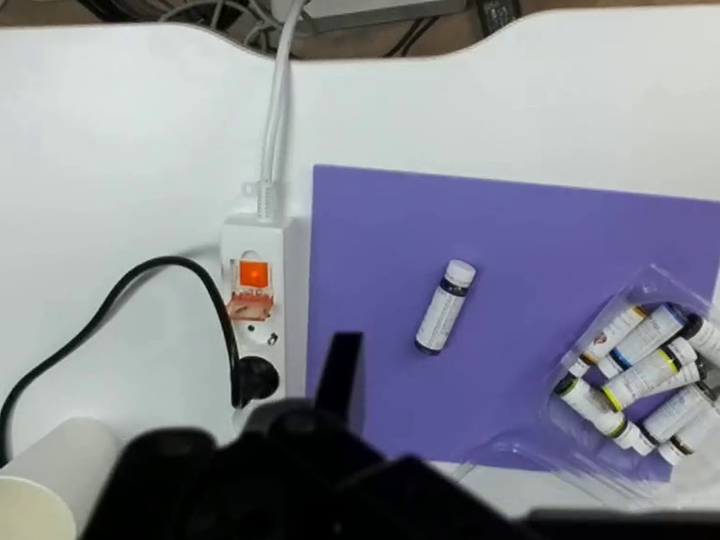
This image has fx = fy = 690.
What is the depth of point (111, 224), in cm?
55.3
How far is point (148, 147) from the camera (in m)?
0.532
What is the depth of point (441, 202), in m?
0.539
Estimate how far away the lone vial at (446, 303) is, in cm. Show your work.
True size ≈ 7.9 cm
Endpoints: (425, 351), (465, 262)
Size in the image = √((465 − 425)² + (351 − 262)²) = 98 px
Depth = focal length × true size / size in the image = 690 × 7.9 / 98 = 55.6 cm
